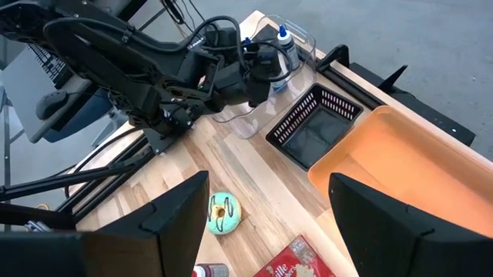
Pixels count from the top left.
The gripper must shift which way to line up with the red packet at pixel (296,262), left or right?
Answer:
Right.
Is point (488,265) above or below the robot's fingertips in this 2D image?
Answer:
Below.
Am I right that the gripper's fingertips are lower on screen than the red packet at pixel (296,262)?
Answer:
No.
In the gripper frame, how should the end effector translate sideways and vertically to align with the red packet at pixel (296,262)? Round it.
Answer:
Right: 0.07 metres, then down: 0.29 metres.
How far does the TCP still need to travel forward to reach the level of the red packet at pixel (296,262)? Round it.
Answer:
~0.22 metres.
